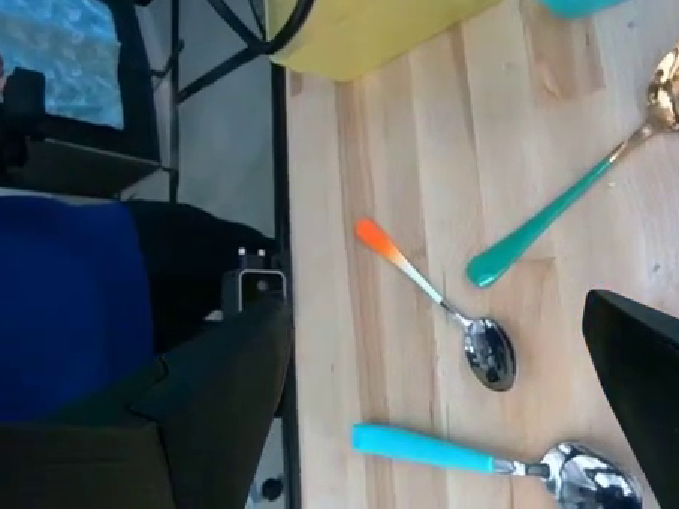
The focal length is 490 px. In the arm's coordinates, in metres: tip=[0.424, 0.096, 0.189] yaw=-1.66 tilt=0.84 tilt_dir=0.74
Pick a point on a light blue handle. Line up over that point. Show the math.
Light blue handle: at (480, 457)
Where the gripper would land: (653, 319)
Error right in the picture: about -0.098 m
Error up in the picture: about -0.082 m
Picture right, in the arm's axes = (cos(yaw), sin(yaw)) = (cos(-1.66), sin(-1.66)) = (-0.089, -0.996)
Picture up, in the arm's axes = (-sin(yaw), cos(yaw)) = (0.996, -0.089)
Move = error right * picture right + error up * picture up = -0.098 * (-0.089, -0.996) + (-0.082) * (0.996, -0.089) = (-0.073, 0.105) m
Target = tip + move = (0.424, 0.096) + (-0.073, 0.105) = (0.351, 0.201) m
Distance to move = sqrt((-0.073)^2 + 0.105^2) = 0.128 m
Lined up already (within 0.02 m)? 0.128 >= 0.02, so no
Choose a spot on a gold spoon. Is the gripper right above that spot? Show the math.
Gold spoon: at (630, 135)
Where the gripper would land: (653, 319)
Error right in the picture: about -0.003 m
Error up in the picture: about 0.101 m
Picture right, in the arm's axes = (cos(yaw), sin(yaw)) = (cos(-1.66), sin(-1.66)) = (-0.089, -0.996)
Picture up, in the arm's axes = (-sin(yaw), cos(yaw)) = (0.996, -0.089)
Move = error right * picture right + error up * picture up = -0.003 * (-0.089, -0.996) + 0.101 * (0.996, -0.089) = (0.101, -0.006) m
Target = tip + move = (0.424, 0.096) + (0.101, -0.006) = (0.525, 0.090) m
Distance to move = sqrt(0.101^2 + (-0.006)^2) = 0.101 m
Lined up (within 0.02 m)? 0.101 >= 0.02, so no
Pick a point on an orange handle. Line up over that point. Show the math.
Orange handle: at (382, 243)
Where the gripper would land: (653, 319)
Error right in the picture: about -0.180 m
Error up in the picture: about 0.056 m
Picture right, in the arm's axes = (cos(yaw), sin(yaw)) = (cos(-1.66), sin(-1.66)) = (-0.089, -0.996)
Picture up, in the arm's axes = (-sin(yaw), cos(yaw)) = (0.996, -0.089)
Move = error right * picture right + error up * picture up = -0.180 * (-0.089, -0.996) + 0.056 * (0.996, -0.089) = (0.072, 0.174) m
Target = tip + move = (0.424, 0.096) + (0.072, 0.174) = (0.496, 0.270) m
Distance to move = sqrt(0.072^2 + 0.174^2) = 0.188 m
Lined up already (within 0.02 m)? 0.188 >= 0.02, so no
